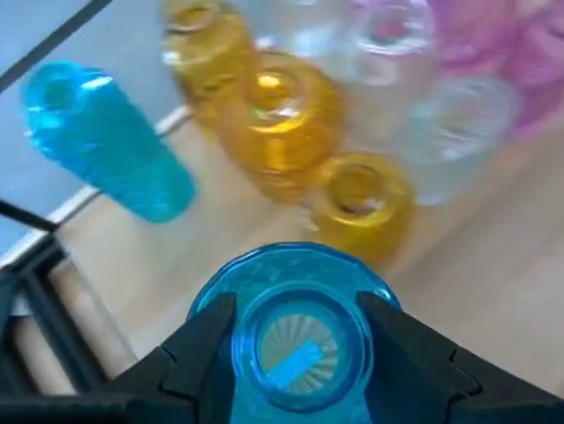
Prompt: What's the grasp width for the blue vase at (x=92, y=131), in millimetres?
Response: roughly 48 mm

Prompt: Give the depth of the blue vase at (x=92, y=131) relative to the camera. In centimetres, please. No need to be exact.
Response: roughly 21 cm

